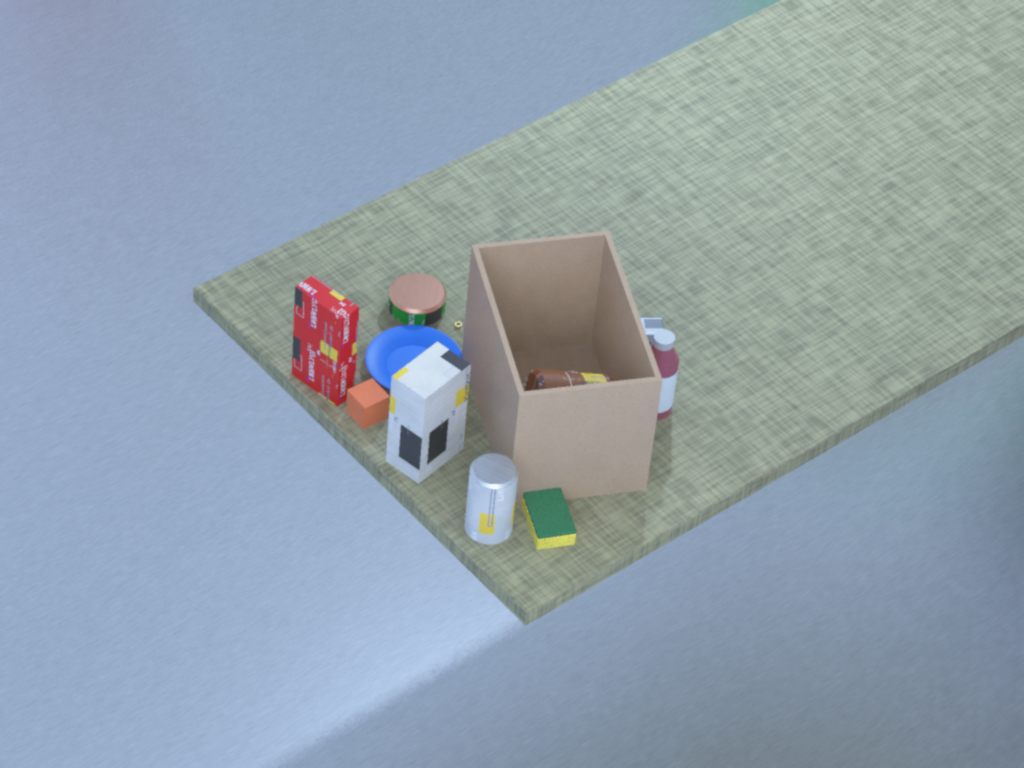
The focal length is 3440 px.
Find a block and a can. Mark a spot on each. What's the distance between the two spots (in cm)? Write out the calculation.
Block: pixel (367, 403), depth: about 484.1 cm
Can: pixel (491, 498), depth: about 465.6 cm
Offset in the image plane: about 21.7 cm
Depth offset = 484.1 - 465.6 = 18.5 cm
Straight-line distance = sqrt(offset in the image plane^2 + depth offset^2) = sqrt(21.7^2 + 18.5^2) = 28.5 cm
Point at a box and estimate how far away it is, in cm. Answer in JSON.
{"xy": [324, 340], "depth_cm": 482.4}
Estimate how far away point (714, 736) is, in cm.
572.2
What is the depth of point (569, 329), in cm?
498.4
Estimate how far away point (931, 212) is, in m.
5.274
